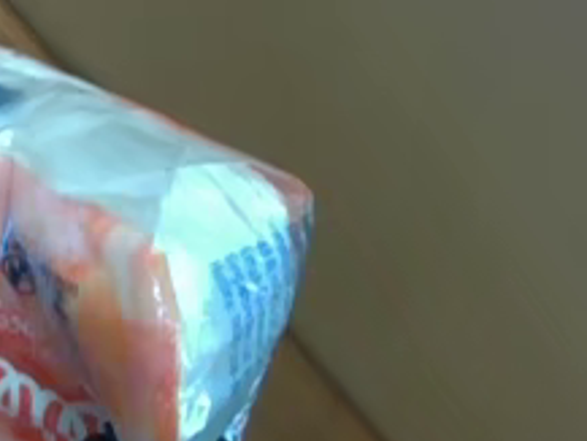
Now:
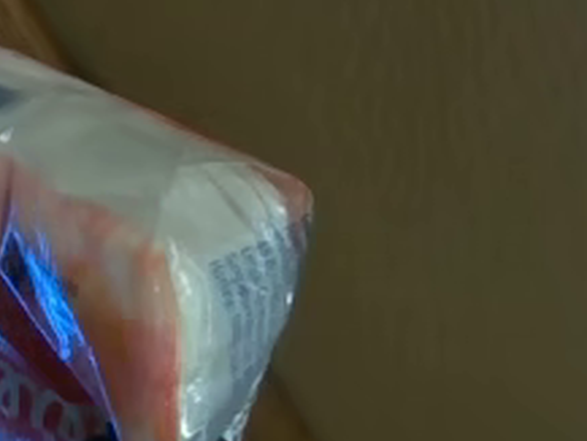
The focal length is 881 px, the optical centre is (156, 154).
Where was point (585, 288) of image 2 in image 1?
[526, 210]
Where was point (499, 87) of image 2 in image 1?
[387, 20]
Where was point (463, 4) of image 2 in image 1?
out of view
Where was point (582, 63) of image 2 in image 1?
out of view
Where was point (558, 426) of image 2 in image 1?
[555, 365]
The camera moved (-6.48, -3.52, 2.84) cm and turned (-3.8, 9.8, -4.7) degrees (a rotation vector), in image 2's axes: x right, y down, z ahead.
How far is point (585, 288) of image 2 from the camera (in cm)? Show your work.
In image 1: (526, 210)
Lens distortion: small
Corrected for the turn = (526, 210) rotated by (3.8, -9.8, 4.7) degrees = (355, 172)
Parallax in x = 355 - 585 = -230 px
Pixels from centre = 355 - 156 = 199 px
Depth = (focal length * move right - pixels from centre * move ahead) / parallax = (881 * (-6.48) - 199 * 2.84) / (-230) = (-5708.88 - 565.16) / (-230) = -6274.04 / (-230) = 27.3 cm
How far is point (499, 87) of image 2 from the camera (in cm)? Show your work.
In image 1: (387, 20)
Lens distortion: small
Corrected for the turn = (387, 20) rotated by (3.8, -9.8, 4.7) degrees = (245, -22)
Parallax in x = 245 - 499 = -254 px
Pixels from centre = 245 - 156 = 89 px
Depth = (focal length * move right - pixels from centre * move ahead) / parallax = (881 * (-6.48) - 89 * 2.84) / (-254) = (-5708.88 - 252.76) / (-254) = -5961.64 / (-254) = 23.5 cm
